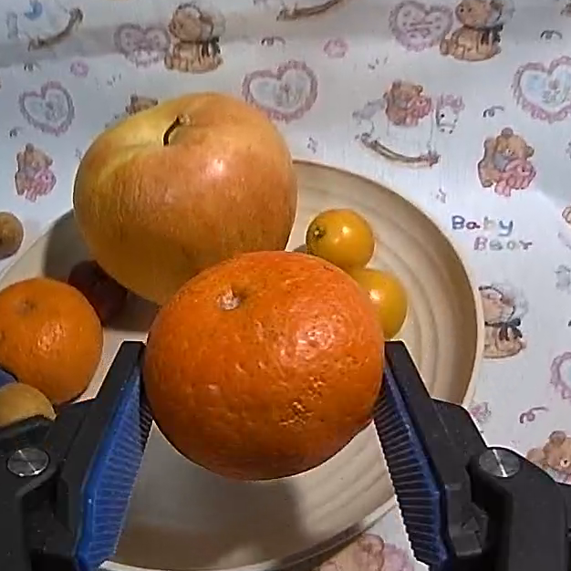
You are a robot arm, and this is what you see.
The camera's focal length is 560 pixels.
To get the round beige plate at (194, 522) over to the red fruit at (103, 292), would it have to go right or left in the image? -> Left
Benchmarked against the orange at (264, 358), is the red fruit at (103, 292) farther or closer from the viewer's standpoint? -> Farther
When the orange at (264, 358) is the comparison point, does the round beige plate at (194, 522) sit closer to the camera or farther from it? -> Farther
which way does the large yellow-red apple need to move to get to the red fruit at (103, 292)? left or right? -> Left
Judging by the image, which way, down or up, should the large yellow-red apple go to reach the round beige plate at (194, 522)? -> Down
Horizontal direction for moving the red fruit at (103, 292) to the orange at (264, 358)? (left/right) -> Right
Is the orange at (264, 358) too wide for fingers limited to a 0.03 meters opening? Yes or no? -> Yes
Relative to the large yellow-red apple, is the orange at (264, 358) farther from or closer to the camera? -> Closer
